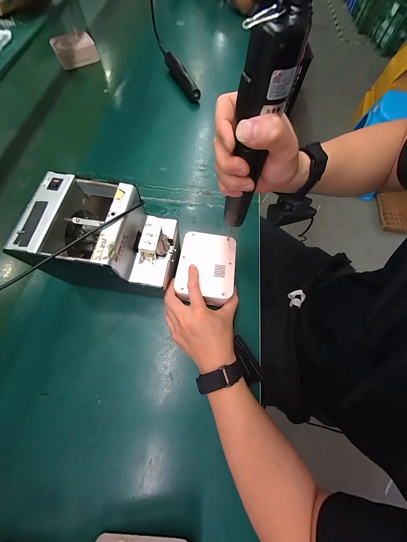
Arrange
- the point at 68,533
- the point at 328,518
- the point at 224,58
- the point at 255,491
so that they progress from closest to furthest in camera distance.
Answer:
the point at 328,518, the point at 255,491, the point at 68,533, the point at 224,58

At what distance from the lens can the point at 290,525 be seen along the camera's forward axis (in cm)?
19.7

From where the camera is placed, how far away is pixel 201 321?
265 millimetres

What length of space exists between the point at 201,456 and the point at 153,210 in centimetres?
45.1

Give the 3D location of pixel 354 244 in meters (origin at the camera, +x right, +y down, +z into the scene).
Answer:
(1.061, -0.189, 1.306)

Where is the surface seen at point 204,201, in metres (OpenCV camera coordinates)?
(0.002, -0.163, 0.436)

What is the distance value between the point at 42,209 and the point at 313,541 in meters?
0.472

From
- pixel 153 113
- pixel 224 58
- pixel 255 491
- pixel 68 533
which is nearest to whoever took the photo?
pixel 255 491

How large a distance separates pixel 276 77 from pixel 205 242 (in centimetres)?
23.8

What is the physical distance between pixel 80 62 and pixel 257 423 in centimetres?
108.6

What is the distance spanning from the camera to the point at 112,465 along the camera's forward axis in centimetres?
26.7

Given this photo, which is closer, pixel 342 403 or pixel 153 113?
pixel 342 403

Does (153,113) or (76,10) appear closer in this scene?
(153,113)

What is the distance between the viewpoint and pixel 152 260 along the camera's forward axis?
292 mm

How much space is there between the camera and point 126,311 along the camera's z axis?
1.114 feet

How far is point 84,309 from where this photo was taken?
0.333 m

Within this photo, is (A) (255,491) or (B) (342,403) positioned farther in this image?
(B) (342,403)

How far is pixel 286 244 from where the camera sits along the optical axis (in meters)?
0.537

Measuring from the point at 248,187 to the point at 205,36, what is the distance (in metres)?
0.994

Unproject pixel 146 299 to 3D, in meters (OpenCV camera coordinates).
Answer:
(-0.107, 0.053, 0.347)

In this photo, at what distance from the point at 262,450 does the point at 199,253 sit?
282 mm

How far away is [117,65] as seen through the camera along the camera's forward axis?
634 millimetres

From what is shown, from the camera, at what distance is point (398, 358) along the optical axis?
0.174 m
